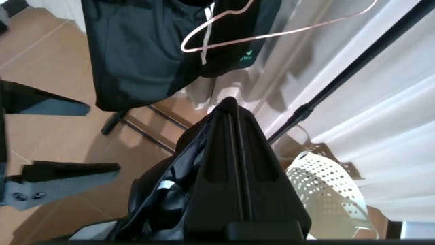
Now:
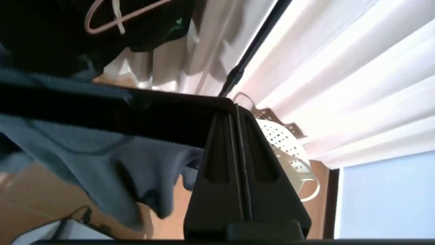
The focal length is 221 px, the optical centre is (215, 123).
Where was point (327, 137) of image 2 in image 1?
[389, 183]
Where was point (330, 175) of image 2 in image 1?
[389, 227]
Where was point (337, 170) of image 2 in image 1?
[399, 223]
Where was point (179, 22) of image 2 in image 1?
[248, 53]
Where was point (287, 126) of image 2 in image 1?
[343, 164]
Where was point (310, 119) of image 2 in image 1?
[371, 161]
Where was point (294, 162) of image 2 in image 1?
[348, 206]
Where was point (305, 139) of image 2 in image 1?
[362, 181]
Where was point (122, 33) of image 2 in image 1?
[203, 63]
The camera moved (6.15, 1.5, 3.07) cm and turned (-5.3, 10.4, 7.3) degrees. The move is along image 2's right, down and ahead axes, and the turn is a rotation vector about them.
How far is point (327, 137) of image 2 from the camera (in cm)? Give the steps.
Same point in image 1: (389, 183)
Lens distortion: small
Without the rotation = (389, 183) rotated by (5.3, -10.4, -7.3) degrees = (334, 139)
Shift in x = 334 − 327 = 7 px, too small to triangulate
Depth by eye ≈ 121.8 cm
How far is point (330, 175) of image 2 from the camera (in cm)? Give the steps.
Same point in image 1: (389, 227)
Lens distortion: small
Without the rotation = (389, 227) rotated by (5.3, -10.4, -7.3) degrees = (336, 176)
Shift in x = 336 − 330 = 6 px, too small to triangulate
Depth by eye ≈ 149.2 cm
